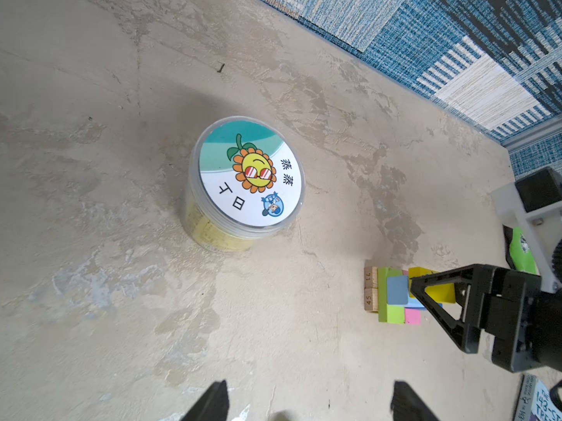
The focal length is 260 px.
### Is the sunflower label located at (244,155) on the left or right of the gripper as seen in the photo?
left

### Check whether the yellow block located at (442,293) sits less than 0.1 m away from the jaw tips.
No.

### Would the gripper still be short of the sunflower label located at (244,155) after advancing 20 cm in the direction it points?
No.

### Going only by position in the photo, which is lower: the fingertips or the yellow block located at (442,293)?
The fingertips.

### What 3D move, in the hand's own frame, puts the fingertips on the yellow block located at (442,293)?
Right 0.147 m, then down 0.103 m, then forward 0.159 m.

